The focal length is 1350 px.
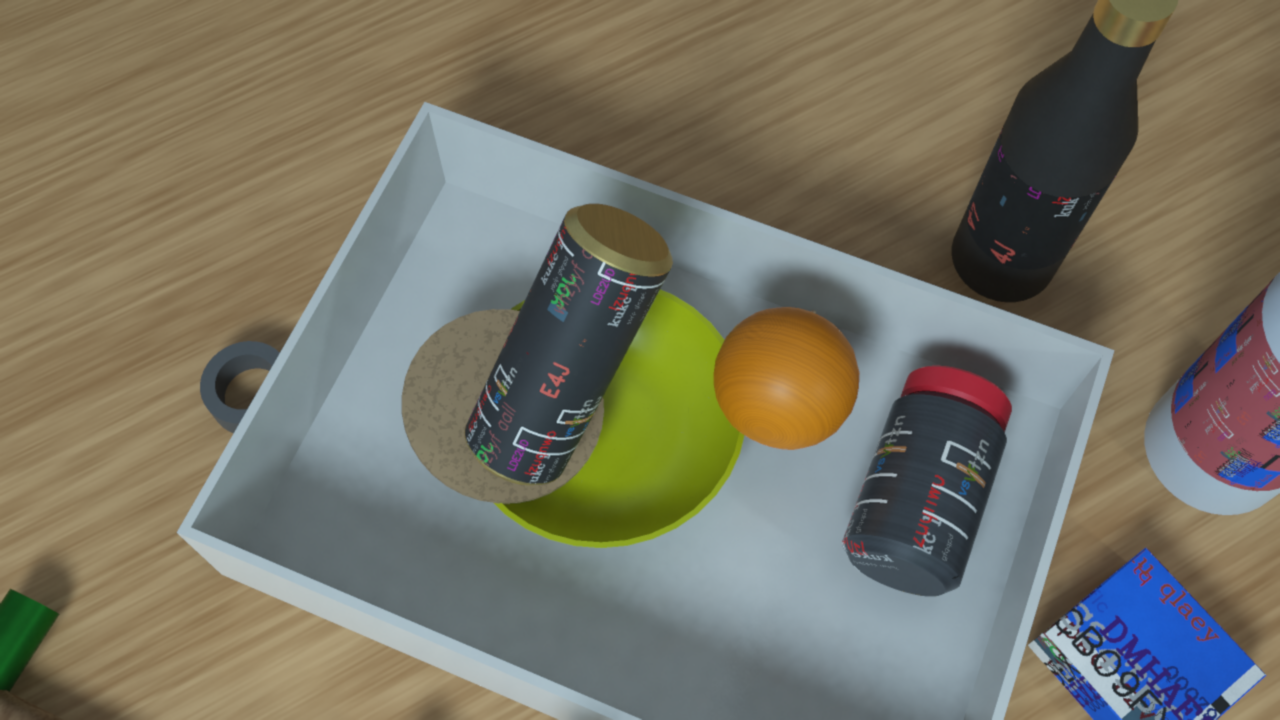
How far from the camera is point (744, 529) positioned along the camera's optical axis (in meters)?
0.70

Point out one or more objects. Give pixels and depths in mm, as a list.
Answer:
- box [1146, 650]: 654 mm
- jar [929, 482]: 652 mm

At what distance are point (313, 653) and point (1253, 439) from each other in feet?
1.53

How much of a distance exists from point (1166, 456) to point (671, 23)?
38.9cm

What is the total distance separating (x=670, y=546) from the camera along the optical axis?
70.1 centimetres

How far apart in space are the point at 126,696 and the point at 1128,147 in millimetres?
556

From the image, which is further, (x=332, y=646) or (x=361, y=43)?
(x=361, y=43)

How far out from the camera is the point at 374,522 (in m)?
0.71

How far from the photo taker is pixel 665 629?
684 mm

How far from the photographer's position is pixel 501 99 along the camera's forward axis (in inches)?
32.16

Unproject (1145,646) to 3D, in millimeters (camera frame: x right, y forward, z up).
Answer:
(245, 655, -139)

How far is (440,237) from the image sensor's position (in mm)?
775

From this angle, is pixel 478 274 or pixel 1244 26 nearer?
pixel 478 274

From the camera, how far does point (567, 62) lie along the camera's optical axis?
32.60 inches

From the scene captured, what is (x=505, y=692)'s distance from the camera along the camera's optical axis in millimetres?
659

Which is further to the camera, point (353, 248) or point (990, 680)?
point (353, 248)

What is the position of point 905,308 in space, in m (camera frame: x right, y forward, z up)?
(0.139, 0.705, 0.027)

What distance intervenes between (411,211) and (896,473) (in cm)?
30.3
